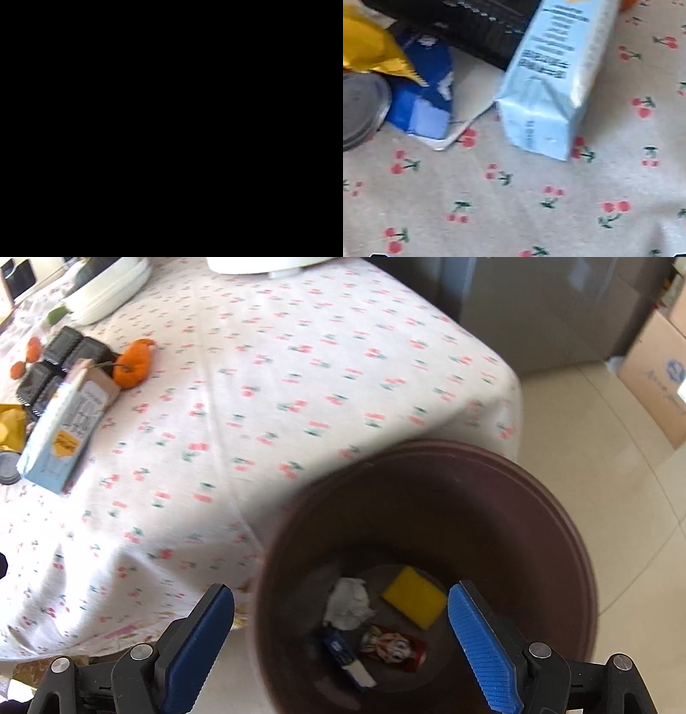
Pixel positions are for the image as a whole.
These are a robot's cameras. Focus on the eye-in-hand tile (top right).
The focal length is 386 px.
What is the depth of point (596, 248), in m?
0.180
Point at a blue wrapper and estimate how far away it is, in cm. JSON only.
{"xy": [420, 91], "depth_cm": 19.7}
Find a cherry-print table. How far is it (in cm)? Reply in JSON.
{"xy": [521, 235], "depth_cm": 18.3}
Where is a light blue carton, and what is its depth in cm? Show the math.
Location: (564, 59)
Endpoints: (524, 36), (601, 62)
Span in pixels = sqrt((601 - 524)^2 + (62 - 36)^2) = 81 px
Real span: about 3.9 cm
Distance from the camera = focal length * real span / span in pixels = 386 * 3.9 / 81 = 18.6 cm
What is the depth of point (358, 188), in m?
0.188
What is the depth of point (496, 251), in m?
0.178
